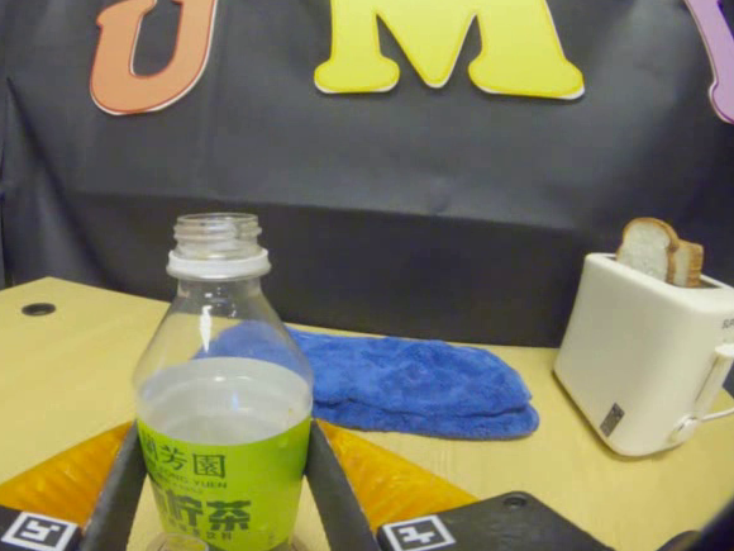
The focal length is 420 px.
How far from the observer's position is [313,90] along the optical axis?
493 mm

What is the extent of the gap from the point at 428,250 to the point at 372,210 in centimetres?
8.8

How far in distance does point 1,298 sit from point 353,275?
2.043 ft

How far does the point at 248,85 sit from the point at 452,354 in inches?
19.12

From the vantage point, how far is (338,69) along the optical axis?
479 mm

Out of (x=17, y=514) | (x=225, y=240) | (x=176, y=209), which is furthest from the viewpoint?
(x=176, y=209)

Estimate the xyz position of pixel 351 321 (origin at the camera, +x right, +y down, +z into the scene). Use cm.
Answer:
(-2.0, 7.1, 56.3)

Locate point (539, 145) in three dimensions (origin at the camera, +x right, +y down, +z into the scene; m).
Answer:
(0.222, -0.166, 0.442)

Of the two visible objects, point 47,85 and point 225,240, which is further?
point 47,85

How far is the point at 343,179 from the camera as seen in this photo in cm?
50.2

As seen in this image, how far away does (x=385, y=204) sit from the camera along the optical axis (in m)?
0.494

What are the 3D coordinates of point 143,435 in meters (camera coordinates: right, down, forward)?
(-0.066, 0.060, 0.106)

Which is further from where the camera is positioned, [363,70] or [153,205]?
[153,205]

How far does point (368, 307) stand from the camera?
1.803 ft

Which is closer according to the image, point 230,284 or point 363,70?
point 230,284

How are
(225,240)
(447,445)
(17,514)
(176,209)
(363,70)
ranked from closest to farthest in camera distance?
(17,514), (225,240), (447,445), (363,70), (176,209)

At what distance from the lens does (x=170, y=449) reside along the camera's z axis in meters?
0.102

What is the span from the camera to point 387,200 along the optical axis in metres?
0.493

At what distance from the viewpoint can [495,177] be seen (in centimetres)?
46.2

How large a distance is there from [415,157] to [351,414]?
0.334m

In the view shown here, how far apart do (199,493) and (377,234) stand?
42.9 centimetres

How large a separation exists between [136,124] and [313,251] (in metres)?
0.397

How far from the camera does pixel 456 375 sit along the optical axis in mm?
407
